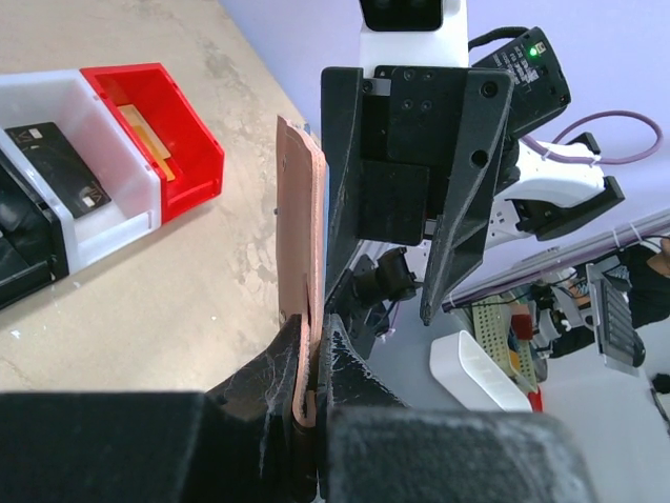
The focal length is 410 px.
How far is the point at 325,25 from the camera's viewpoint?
84.3cm

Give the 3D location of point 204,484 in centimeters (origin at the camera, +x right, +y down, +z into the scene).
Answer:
(-1.1, 2.0, 3.4)

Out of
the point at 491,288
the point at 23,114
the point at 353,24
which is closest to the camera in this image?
the point at 23,114

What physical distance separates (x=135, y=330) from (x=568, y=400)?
134.40 inches

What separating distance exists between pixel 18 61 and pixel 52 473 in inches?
24.07

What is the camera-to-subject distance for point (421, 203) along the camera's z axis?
0.233m

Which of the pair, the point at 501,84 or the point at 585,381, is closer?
the point at 501,84

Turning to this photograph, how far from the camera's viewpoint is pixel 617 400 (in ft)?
9.252

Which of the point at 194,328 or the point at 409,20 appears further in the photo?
the point at 194,328

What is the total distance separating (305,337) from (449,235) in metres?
0.095

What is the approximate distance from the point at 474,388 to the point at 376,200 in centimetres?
75.6

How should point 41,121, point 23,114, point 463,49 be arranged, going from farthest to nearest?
point 41,121, point 23,114, point 463,49

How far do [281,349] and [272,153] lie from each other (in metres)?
0.714

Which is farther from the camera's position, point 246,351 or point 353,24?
point 353,24

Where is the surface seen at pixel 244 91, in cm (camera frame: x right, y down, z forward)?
(-17.4, -30.9, 79.1)

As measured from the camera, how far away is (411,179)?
0.229m

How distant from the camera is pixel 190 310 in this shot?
516 mm

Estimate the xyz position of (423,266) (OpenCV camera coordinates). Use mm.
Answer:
(148, 25, 683)

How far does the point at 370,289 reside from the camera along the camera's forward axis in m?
0.759

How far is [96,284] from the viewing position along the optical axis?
0.440 meters

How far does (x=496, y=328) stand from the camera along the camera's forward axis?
43.84 inches

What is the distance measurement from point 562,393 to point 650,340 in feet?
2.374

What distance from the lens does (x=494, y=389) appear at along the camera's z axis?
3.265 feet
